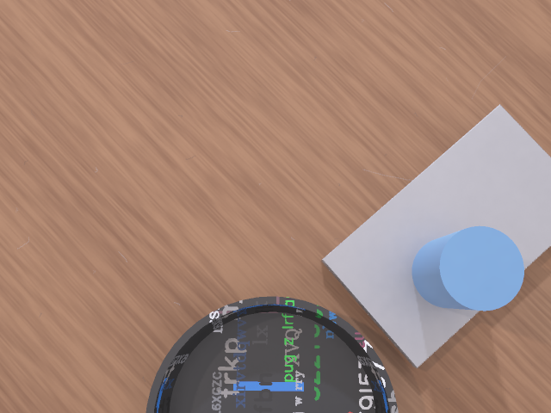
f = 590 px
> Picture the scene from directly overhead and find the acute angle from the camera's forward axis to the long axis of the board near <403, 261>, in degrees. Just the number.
50
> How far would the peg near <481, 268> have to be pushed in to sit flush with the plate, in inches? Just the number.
2.1
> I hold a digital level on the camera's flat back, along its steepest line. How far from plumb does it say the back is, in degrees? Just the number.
81
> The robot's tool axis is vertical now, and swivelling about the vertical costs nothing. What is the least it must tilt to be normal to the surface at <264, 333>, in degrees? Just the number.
0
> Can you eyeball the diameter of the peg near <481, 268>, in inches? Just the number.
1.4
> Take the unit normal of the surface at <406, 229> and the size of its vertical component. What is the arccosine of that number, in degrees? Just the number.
0
